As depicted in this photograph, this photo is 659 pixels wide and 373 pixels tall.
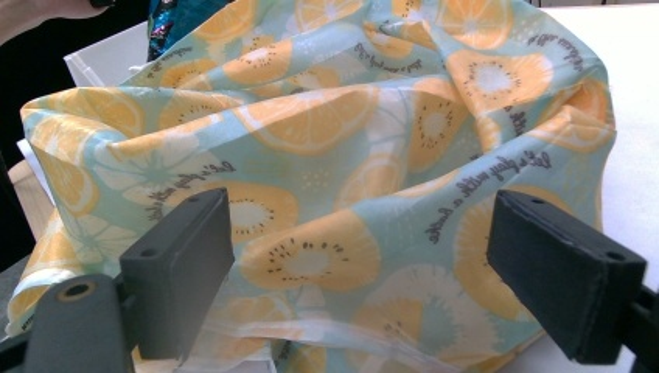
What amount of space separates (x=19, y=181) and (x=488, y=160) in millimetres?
545

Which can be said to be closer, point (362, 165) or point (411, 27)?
point (362, 165)

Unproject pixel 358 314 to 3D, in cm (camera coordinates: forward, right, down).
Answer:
(13.6, 1.2, 5.2)

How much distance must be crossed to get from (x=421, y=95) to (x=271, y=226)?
3.34 inches

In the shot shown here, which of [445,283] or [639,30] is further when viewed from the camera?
[639,30]

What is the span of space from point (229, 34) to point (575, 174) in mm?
232

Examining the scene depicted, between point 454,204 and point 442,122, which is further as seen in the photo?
point 442,122

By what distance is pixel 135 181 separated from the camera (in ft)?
0.39

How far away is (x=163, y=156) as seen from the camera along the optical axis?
0.11 metres

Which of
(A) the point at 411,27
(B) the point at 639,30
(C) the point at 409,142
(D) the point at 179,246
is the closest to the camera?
(D) the point at 179,246

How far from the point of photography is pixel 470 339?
13.1cm

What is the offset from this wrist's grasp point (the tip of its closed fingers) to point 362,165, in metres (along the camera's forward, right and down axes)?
(0.028, 0.005, -0.015)

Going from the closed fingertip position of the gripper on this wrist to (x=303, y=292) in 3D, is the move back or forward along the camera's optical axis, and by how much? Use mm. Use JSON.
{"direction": "forward", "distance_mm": 26}

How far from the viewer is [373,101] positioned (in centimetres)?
13.5

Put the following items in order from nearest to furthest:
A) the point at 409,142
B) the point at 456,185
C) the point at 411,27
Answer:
the point at 456,185 < the point at 409,142 < the point at 411,27

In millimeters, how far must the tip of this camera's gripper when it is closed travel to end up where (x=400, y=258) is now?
29

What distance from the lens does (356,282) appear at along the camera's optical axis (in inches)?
5.12

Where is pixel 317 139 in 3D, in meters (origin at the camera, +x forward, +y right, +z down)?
(0.134, -0.004, -0.019)

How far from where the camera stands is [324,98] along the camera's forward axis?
130 mm

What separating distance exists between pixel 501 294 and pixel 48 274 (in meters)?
0.20

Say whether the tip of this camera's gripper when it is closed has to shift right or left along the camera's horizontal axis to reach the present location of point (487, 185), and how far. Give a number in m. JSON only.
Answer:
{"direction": "right", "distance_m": 0.046}

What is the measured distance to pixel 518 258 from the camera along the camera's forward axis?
85mm

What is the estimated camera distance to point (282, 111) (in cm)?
13.1

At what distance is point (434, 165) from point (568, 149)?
0.05 meters

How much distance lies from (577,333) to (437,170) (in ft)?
0.32

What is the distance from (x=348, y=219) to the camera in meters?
0.12

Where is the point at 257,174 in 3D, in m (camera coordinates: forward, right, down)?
(0.136, -0.029, -0.005)
